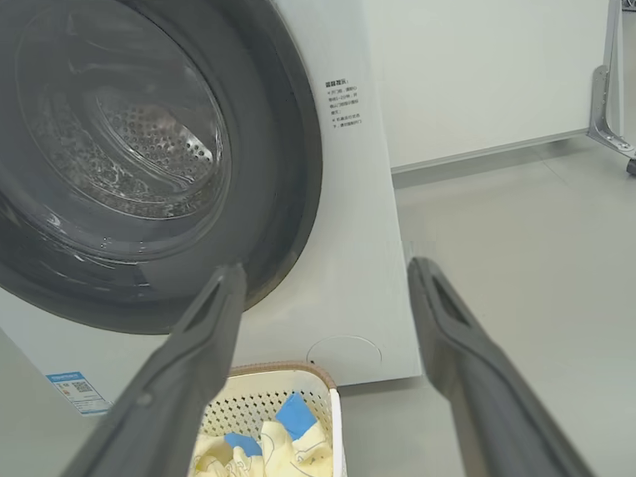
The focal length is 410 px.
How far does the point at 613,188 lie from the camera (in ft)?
2.992

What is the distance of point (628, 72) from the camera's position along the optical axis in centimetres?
147.4

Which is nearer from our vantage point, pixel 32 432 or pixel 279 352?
pixel 279 352

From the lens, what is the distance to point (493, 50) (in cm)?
93.1

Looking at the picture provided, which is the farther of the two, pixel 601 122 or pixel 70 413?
pixel 601 122

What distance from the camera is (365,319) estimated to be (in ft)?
1.790

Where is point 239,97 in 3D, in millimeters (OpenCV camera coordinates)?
(-72, -129, 377)

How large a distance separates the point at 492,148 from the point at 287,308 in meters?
0.794

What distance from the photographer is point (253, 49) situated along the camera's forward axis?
0.340 metres

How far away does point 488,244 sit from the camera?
33.84 inches

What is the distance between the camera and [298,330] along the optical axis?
1.840 ft

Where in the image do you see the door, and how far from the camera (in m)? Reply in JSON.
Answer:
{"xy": [78, 122], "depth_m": 0.468}

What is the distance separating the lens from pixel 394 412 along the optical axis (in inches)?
23.70

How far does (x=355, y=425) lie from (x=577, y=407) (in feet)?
0.970

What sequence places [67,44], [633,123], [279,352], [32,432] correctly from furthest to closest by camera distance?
[633,123]
[32,432]
[279,352]
[67,44]

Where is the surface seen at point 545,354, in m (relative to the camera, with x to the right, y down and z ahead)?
(0.339, 0.174, 0.615)

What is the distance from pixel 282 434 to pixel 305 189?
0.322 meters

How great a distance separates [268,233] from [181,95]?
0.167 metres
